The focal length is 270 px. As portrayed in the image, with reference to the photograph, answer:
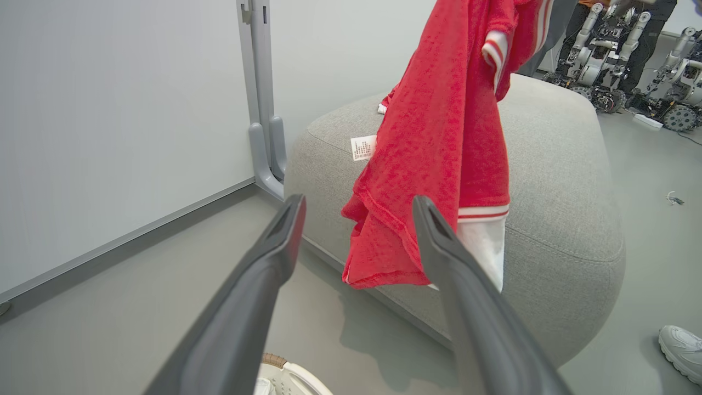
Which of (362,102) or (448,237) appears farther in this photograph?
(362,102)

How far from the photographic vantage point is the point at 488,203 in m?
0.273

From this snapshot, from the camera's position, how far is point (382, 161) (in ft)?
0.930

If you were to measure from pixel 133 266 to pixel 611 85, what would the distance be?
3759mm

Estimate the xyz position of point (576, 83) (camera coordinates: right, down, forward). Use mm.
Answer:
(2287, -1252, 2644)

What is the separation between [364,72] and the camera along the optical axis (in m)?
1.038

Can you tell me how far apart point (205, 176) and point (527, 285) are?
2.449ft

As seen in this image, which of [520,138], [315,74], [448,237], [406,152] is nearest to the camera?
[448,237]

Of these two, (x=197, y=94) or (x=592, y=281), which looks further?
(x=197, y=94)

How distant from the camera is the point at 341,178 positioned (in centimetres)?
47.4

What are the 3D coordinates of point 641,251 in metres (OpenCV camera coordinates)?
(0.992, 0.162, 0.865)

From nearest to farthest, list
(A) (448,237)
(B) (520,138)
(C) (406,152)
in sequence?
(A) (448,237)
(C) (406,152)
(B) (520,138)

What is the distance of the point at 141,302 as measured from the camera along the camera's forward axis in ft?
1.827

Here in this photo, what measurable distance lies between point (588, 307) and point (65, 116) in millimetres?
865

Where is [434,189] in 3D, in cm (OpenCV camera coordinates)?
(7.6, -1.5, 25.1)

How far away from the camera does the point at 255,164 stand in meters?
0.811

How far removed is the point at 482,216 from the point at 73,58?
26.66 inches

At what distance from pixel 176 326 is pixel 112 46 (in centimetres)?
54.4

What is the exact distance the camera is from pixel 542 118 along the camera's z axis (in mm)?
599

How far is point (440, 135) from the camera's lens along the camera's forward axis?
0.243 m

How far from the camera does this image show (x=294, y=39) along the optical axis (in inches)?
29.13

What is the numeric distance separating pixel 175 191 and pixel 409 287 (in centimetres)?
60.9
